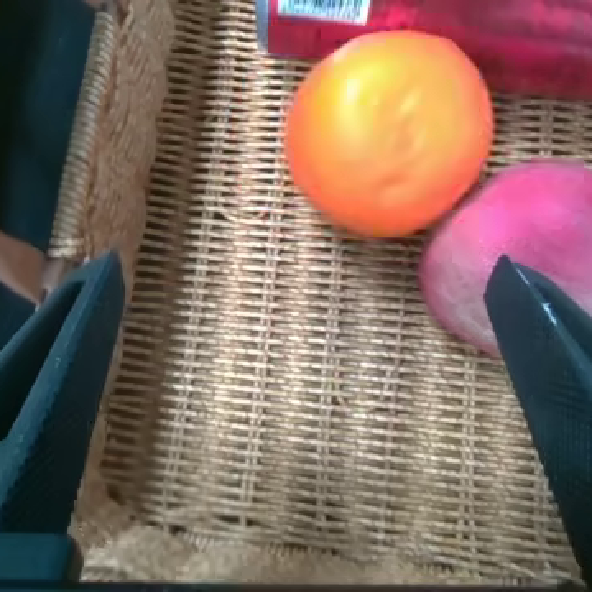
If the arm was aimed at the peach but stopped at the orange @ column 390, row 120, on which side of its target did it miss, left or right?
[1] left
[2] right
1
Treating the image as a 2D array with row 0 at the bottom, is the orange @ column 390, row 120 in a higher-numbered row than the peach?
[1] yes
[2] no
1
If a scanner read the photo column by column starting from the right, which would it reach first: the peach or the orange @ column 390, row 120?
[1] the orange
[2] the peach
2
